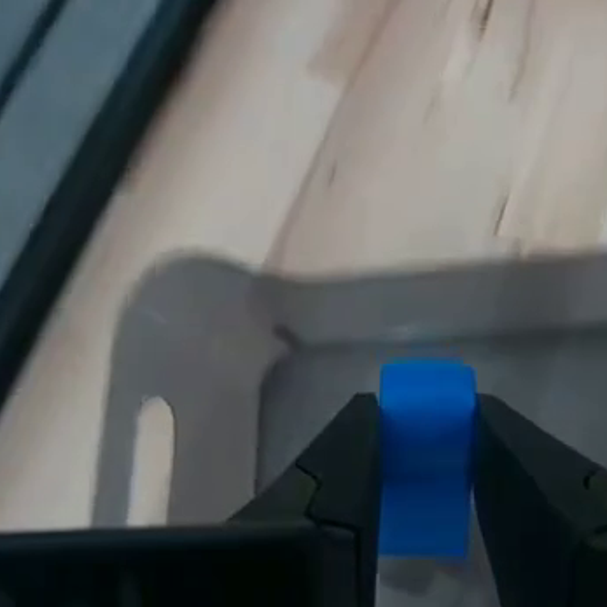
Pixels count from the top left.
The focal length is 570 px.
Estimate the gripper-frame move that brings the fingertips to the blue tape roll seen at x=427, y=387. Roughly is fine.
0.00 metres left, 0.01 metres up, 0.01 metres back
